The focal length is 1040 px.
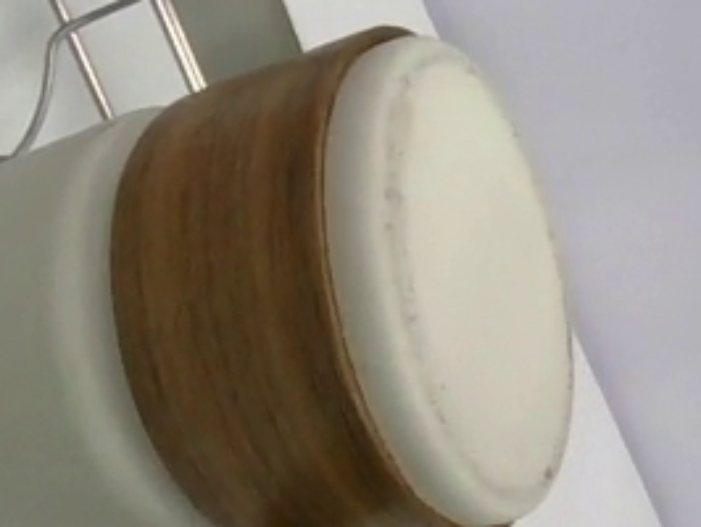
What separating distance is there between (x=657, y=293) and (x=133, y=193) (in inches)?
20.66

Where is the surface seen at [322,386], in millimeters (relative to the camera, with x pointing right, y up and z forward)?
(-3, -14, 116)

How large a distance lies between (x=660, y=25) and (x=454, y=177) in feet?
1.364

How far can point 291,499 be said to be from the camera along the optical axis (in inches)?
4.96

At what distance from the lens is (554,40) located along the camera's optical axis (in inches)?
21.04

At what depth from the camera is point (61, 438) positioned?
13.4cm

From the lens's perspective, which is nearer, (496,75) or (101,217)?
(101,217)

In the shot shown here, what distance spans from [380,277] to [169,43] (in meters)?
0.225

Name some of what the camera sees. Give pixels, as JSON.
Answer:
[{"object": "brown band", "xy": [235, 333]}]

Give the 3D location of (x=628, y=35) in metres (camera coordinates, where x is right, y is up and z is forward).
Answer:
(0.134, 0.108, 0.526)

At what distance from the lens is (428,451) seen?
0.120 m

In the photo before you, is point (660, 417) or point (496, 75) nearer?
point (496, 75)

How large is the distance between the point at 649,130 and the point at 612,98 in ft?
0.086

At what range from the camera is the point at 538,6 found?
52.6 cm

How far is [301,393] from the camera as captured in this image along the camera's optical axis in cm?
11.8

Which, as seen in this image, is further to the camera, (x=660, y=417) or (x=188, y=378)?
(x=660, y=417)

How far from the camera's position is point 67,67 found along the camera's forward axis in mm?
280

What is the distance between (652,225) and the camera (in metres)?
0.586
